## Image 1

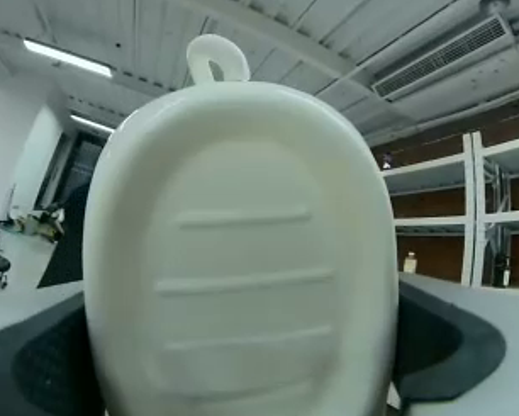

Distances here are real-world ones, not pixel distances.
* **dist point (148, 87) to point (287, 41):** 2.29 m
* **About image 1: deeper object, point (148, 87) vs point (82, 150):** Point (82, 150)
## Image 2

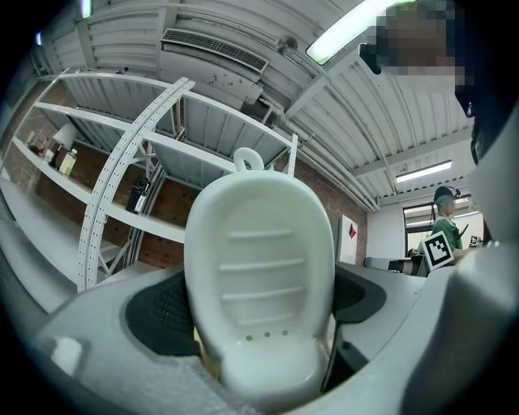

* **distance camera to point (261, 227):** 0.08 m
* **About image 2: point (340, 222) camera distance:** 1.18 m
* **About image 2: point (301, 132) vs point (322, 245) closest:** Point (322, 245)
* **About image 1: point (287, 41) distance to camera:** 1.80 m
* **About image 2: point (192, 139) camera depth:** 1.05 m
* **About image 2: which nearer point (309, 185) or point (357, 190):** Point (309, 185)
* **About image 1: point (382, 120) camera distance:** 2.99 m
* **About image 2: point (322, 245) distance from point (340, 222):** 1.38 m
